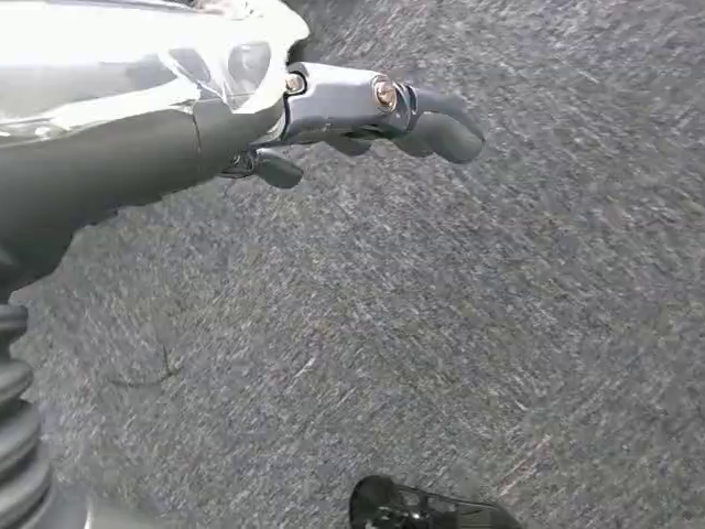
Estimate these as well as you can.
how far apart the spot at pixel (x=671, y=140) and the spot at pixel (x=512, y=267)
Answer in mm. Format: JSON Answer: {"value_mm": 222}
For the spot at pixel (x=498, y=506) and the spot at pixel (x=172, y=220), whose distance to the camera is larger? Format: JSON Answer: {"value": "spot at pixel (x=172, y=220)"}
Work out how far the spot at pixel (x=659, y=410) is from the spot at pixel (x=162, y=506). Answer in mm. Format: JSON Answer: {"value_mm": 694}
